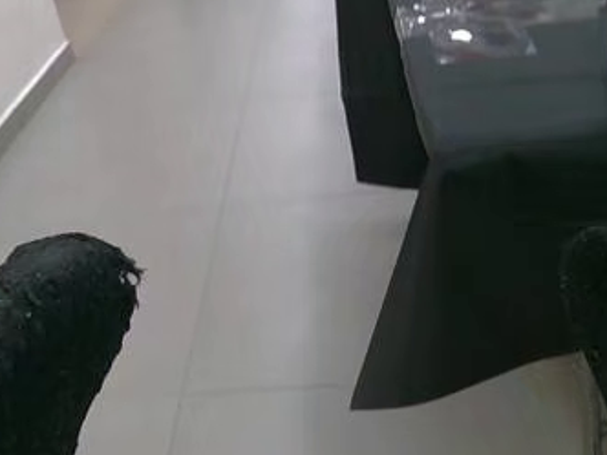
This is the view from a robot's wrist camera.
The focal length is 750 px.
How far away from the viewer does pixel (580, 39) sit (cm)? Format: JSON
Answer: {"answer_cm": 42.8}
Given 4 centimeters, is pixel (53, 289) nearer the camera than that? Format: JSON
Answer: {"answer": false}
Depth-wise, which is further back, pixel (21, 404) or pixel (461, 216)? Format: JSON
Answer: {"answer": "pixel (461, 216)"}
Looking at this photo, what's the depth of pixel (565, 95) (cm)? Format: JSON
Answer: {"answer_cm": 37.4}
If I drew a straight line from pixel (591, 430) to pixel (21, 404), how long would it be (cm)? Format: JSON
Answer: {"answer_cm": 92.8}
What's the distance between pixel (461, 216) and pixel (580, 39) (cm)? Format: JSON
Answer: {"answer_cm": 17.2}
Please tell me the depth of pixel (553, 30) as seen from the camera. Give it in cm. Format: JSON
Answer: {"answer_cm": 44.7}
